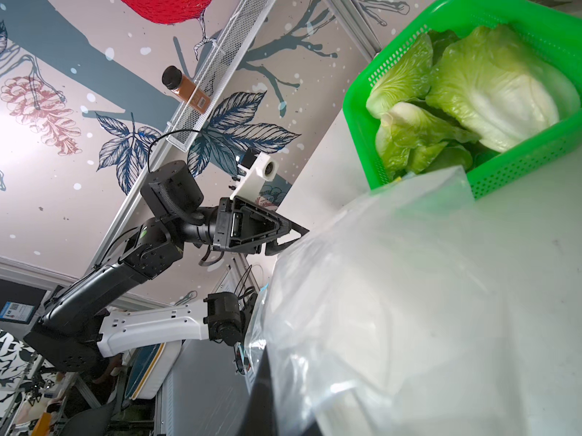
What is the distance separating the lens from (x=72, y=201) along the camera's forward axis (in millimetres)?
606

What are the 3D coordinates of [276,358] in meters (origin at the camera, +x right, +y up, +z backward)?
(-0.005, -0.044, -0.083)

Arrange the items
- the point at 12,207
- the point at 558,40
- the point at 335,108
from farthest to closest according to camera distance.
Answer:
1. the point at 335,108
2. the point at 12,207
3. the point at 558,40

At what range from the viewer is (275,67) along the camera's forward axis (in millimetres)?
692

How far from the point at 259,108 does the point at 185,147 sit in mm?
255

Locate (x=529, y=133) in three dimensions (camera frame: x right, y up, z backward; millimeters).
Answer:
(277, 93, -303)

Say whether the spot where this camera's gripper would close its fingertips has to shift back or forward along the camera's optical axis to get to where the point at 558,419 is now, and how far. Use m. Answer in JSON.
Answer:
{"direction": "forward", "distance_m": 0.153}

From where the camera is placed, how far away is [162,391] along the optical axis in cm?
83.8

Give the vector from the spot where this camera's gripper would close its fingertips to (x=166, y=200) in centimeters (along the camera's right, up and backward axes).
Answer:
(-17.1, 7.3, -23.8)

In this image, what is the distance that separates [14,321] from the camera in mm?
633

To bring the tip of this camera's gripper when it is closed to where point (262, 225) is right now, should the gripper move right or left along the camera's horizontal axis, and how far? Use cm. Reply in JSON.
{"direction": "left", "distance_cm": 3.5}

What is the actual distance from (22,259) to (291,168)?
794mm

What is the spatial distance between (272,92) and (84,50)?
0.454 metres

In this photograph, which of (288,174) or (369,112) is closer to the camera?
(369,112)

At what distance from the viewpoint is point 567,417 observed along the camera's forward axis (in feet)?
0.807

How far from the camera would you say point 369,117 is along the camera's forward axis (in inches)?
21.99

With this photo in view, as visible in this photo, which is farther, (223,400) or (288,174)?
(288,174)

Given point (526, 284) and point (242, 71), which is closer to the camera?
point (526, 284)

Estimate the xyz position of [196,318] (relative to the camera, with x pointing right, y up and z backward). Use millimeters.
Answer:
(-194, -190, -489)

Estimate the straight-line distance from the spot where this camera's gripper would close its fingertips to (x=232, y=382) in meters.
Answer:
0.613

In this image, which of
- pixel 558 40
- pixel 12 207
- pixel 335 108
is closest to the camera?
pixel 558 40

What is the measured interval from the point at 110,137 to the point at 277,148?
456mm

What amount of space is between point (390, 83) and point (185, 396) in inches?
36.45

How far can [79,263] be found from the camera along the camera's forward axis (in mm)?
668

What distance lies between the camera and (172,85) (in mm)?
494

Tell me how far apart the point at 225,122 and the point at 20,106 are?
0.454m

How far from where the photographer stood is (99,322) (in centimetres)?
43.3
